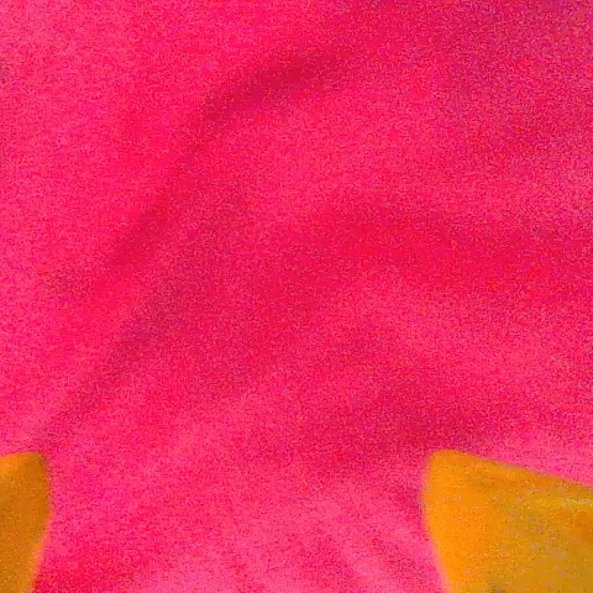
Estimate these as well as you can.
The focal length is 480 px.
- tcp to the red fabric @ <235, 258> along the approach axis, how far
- 46 millimetres
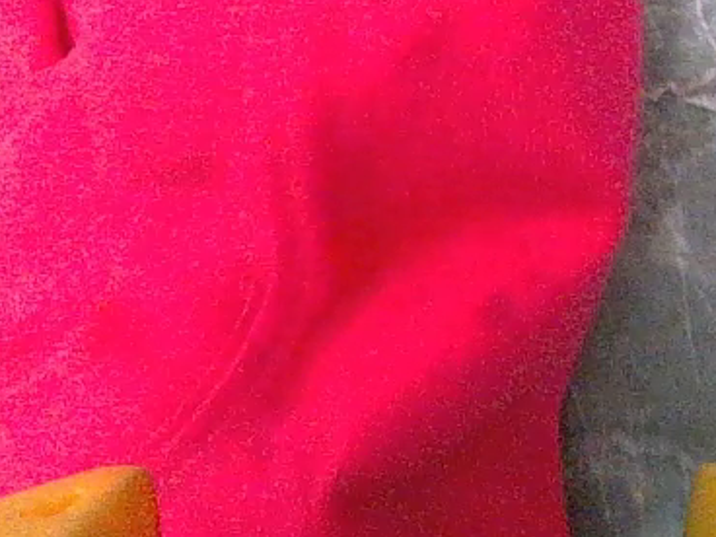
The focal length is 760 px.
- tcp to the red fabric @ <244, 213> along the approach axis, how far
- 34 millimetres
